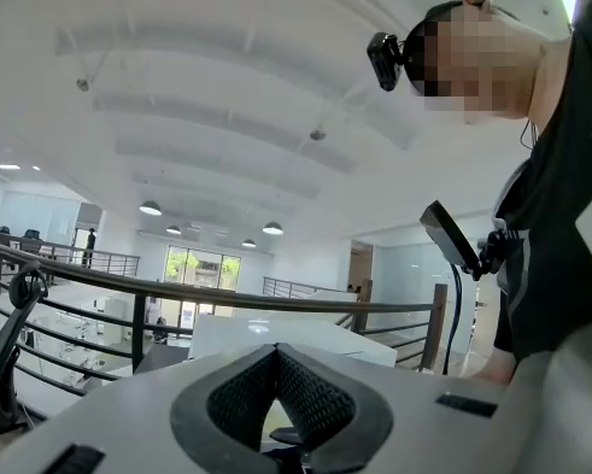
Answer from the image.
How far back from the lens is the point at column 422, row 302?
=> 387.6 centimetres.
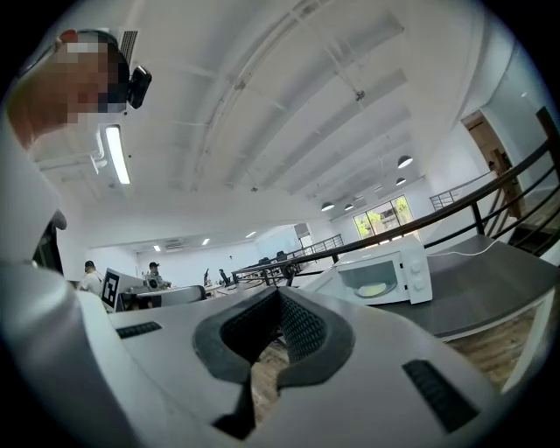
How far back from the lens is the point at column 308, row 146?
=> 359.0 centimetres.
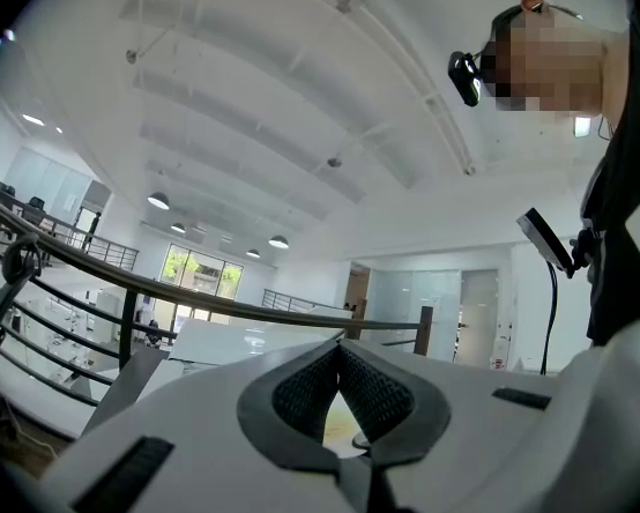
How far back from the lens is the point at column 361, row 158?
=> 310.5 centimetres.
